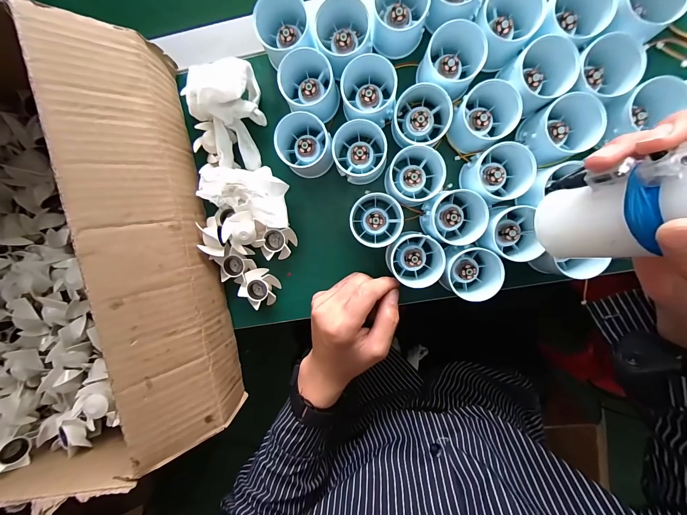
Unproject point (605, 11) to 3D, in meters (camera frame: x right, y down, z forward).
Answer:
(0.228, -0.214, 0.263)

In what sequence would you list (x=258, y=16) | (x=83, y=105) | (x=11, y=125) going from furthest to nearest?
1. (x=11, y=125)
2. (x=258, y=16)
3. (x=83, y=105)

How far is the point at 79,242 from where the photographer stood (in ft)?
0.778

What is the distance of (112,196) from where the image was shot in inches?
10.04

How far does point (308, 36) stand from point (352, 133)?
0.093 metres

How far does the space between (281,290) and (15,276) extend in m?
0.284

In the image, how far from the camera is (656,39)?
0.977 feet

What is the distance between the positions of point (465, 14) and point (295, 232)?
0.878 ft

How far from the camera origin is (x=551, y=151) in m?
0.277

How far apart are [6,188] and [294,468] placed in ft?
1.480

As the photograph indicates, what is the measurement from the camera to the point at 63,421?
0.317 m

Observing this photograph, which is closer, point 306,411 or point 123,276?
point 123,276

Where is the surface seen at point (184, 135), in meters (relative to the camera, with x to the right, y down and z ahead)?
(-0.174, -0.134, 0.331)

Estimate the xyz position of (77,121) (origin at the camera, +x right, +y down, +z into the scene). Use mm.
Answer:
(-213, -108, 242)

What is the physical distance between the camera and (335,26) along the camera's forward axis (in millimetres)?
306

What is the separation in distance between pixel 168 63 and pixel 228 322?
28.7 cm

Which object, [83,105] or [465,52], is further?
[465,52]

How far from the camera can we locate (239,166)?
1.115 feet

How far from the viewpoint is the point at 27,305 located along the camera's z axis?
31.6 centimetres

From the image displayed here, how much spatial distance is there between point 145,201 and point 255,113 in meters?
0.139

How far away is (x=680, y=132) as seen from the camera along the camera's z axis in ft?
0.473

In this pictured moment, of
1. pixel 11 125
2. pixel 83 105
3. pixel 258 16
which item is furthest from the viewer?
pixel 11 125

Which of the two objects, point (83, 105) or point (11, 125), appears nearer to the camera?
point (83, 105)
